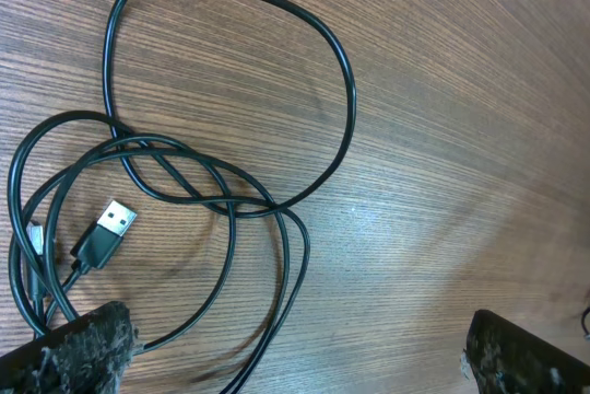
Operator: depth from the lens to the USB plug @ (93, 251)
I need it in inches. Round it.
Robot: 6 inches
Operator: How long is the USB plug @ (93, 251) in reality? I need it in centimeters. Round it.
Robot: 3 centimeters
